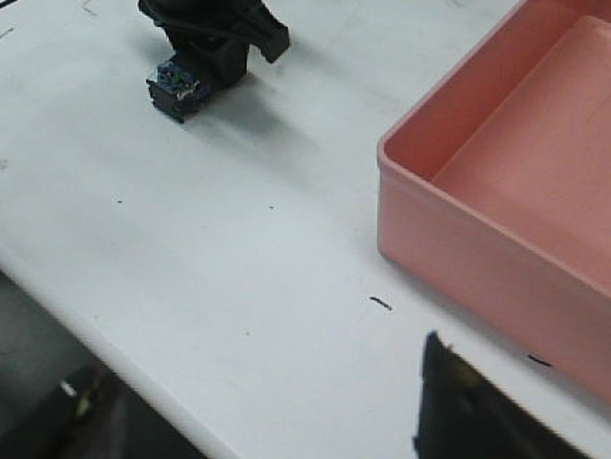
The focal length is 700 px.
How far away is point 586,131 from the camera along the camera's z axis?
1.719ft

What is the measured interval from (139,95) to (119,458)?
18.13 inches

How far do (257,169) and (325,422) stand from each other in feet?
0.622

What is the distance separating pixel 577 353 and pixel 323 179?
199mm

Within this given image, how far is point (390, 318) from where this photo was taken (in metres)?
0.442

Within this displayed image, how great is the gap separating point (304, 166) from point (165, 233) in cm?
11.2

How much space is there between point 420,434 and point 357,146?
412 mm

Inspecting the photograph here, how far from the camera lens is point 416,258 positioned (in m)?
0.434

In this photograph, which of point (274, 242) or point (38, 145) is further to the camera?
point (38, 145)

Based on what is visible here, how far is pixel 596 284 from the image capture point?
34.5 cm

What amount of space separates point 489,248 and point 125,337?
22.1 centimetres

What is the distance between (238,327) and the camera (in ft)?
1.421

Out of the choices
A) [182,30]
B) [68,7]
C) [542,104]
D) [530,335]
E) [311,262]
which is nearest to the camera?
[530,335]

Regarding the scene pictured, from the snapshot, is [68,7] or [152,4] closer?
[152,4]

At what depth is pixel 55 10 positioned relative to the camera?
589 millimetres

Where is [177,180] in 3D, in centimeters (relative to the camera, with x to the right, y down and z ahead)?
(-9.1, -3.5, 49.5)

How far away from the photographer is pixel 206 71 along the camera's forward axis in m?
0.516

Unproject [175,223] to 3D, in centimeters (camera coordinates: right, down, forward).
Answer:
(-9.0, -0.4, 47.5)

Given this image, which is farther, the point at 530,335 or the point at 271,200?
the point at 271,200

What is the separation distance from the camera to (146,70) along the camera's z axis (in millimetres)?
554

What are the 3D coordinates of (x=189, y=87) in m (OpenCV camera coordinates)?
(-0.085, -0.105, 0.508)

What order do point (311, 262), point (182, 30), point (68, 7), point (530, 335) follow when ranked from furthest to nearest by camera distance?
point (68, 7)
point (182, 30)
point (311, 262)
point (530, 335)

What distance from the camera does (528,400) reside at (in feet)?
1.367
